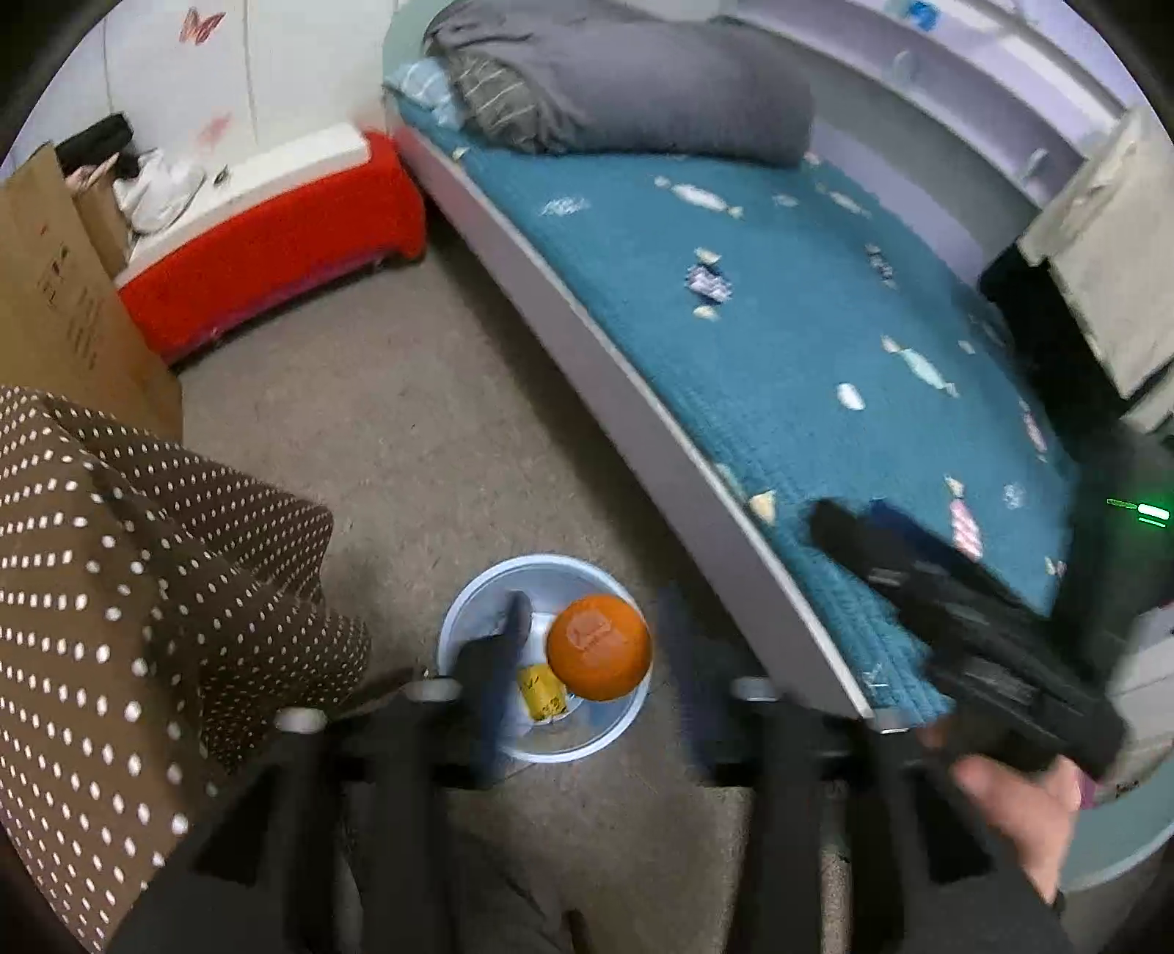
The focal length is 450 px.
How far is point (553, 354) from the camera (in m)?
0.64
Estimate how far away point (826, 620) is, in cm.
38.9
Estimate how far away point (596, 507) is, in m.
0.85
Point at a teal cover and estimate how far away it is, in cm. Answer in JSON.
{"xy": [844, 353], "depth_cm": 55.1}
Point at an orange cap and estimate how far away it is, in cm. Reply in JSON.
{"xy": [599, 646], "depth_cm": 10.0}
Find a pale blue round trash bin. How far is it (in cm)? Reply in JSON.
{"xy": [457, 630], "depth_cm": 49.4}
